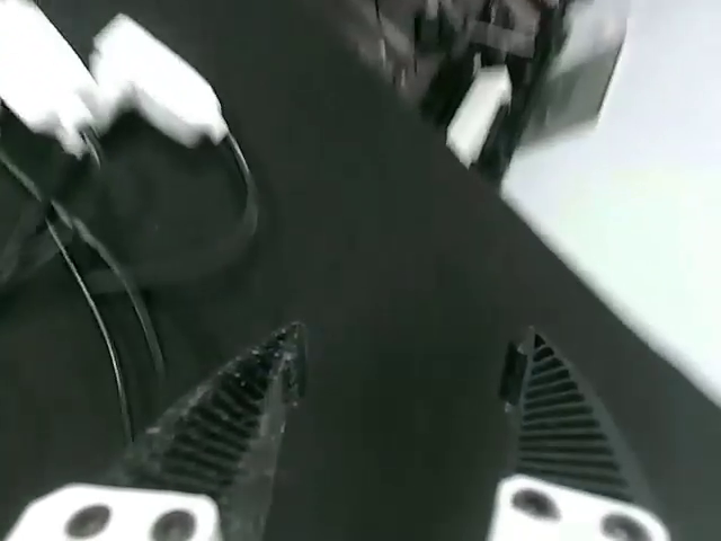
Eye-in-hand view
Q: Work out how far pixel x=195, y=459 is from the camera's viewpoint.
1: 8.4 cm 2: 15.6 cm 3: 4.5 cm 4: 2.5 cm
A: 1
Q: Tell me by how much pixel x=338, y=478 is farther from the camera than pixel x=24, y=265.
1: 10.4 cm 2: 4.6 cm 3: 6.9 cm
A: 2
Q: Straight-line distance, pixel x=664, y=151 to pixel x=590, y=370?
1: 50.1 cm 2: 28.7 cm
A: 2
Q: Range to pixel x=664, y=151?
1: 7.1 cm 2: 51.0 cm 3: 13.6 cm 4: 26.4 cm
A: 2
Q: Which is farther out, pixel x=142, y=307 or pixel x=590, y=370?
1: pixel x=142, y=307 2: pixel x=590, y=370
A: 2
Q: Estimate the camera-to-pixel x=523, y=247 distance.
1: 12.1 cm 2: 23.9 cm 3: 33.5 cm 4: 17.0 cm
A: 3
